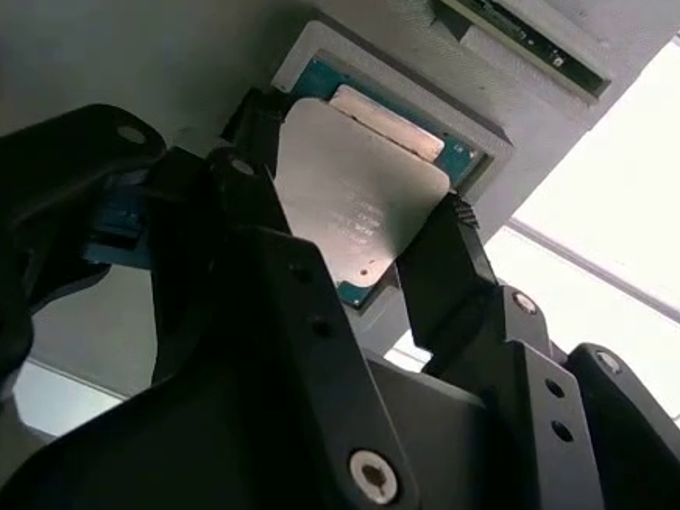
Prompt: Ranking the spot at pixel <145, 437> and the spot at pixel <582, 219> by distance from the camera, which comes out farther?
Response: spot at pixel <582, 219>

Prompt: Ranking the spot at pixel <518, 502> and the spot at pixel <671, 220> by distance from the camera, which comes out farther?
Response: spot at pixel <671, 220>

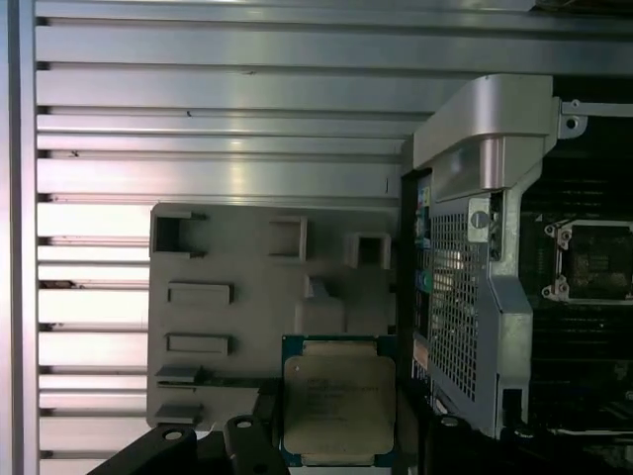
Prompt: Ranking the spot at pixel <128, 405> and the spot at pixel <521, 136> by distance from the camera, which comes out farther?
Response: spot at pixel <128, 405>

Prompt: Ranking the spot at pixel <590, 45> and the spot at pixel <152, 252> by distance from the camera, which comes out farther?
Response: spot at pixel <590, 45>

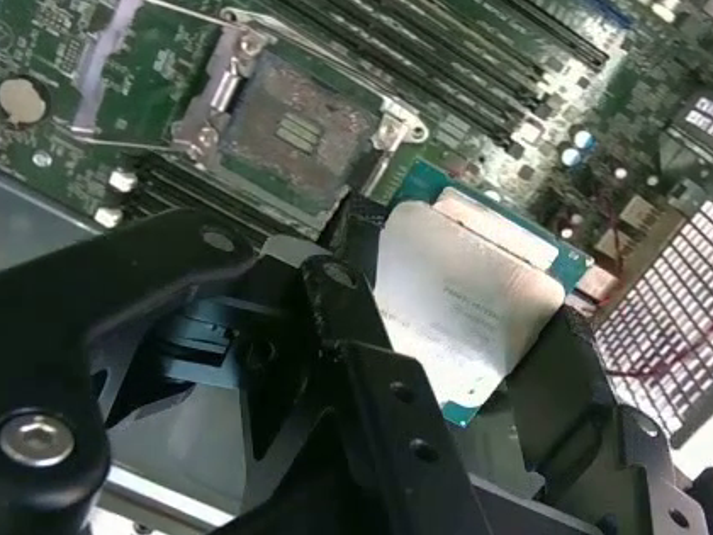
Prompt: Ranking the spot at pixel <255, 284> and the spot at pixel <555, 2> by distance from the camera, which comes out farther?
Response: spot at pixel <555, 2>

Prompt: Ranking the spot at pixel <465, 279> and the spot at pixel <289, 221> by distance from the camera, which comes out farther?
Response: spot at pixel <289, 221>

